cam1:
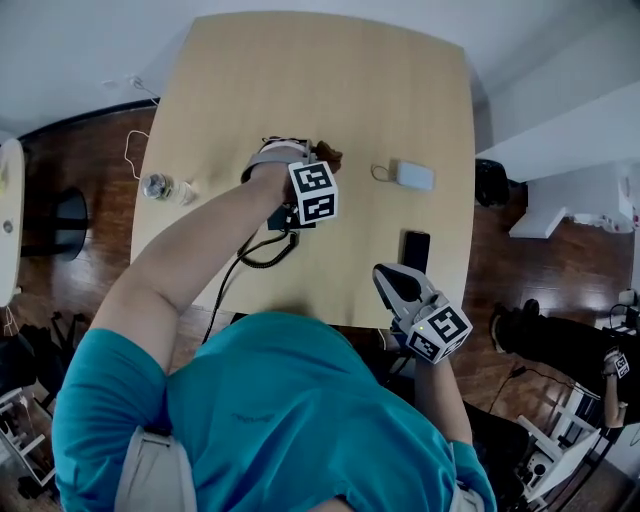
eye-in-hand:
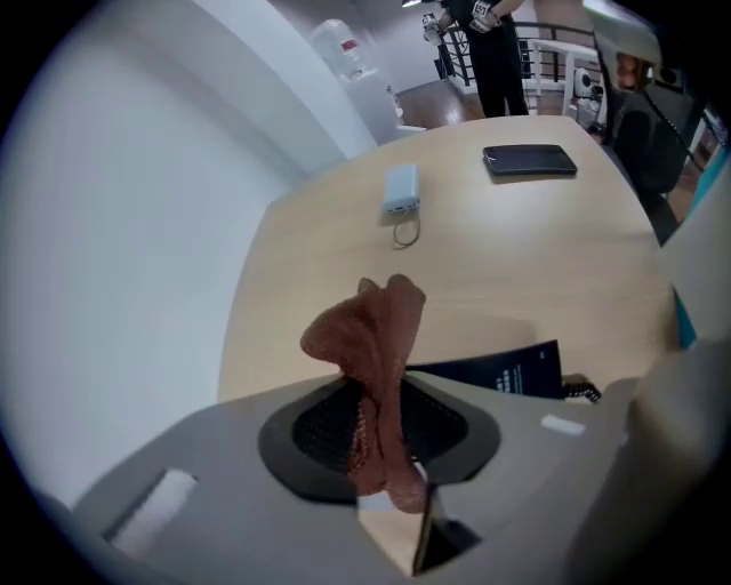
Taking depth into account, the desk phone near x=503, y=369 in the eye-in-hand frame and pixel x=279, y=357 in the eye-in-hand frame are 341 mm apart.
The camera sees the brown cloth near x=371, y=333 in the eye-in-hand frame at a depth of 84 mm.
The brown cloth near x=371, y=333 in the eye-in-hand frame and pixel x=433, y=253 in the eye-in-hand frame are 179 mm apart.
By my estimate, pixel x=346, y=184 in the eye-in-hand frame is 379 mm from the camera.
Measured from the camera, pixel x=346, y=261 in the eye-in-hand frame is 292 mm away.
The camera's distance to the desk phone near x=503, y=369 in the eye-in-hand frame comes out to 104 mm.
